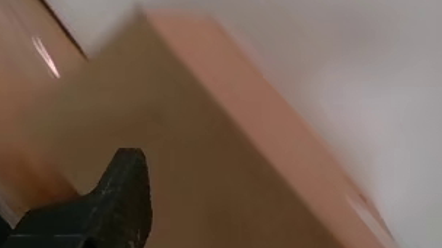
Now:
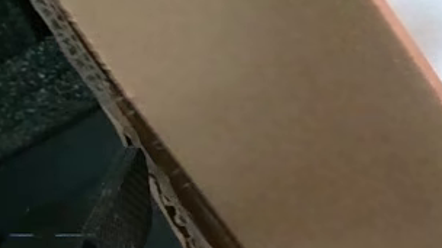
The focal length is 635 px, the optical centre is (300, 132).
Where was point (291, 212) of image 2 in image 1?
hidden
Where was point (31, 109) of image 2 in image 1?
out of view
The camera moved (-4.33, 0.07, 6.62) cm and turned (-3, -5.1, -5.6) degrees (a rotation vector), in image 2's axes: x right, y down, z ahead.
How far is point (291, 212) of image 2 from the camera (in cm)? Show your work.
Match in image 1: hidden, so can't triangulate
Estimated depth ≈ 14.1 cm
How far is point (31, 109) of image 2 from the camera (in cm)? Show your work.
Match in image 1: out of view, so can't triangulate
Estimated depth ≈ 30.8 cm
